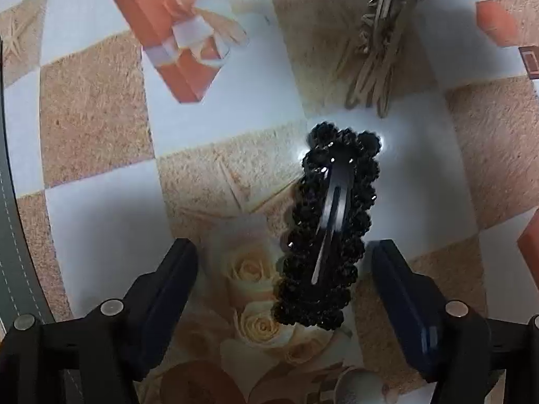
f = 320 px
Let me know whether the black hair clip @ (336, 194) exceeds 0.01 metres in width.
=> Yes
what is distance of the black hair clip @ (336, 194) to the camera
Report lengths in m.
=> Depth: 0.12 metres.
